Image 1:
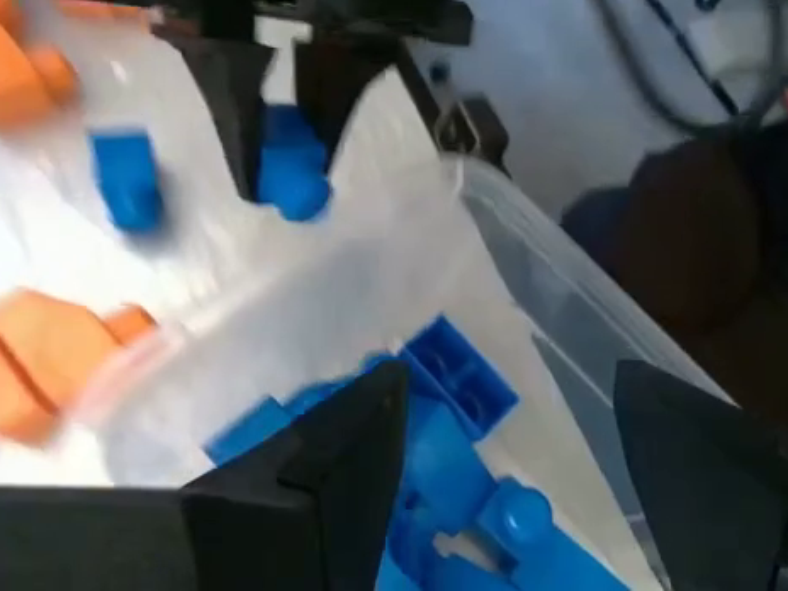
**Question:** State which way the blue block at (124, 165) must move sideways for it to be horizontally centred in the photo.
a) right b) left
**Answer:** a

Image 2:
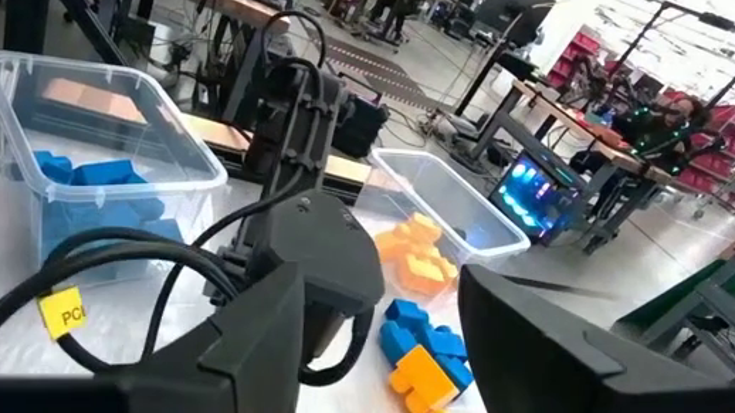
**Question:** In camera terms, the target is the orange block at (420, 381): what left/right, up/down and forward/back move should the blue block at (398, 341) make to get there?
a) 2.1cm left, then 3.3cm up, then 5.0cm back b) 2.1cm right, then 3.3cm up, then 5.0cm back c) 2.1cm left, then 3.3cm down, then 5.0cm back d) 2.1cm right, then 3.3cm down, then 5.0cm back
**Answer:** d

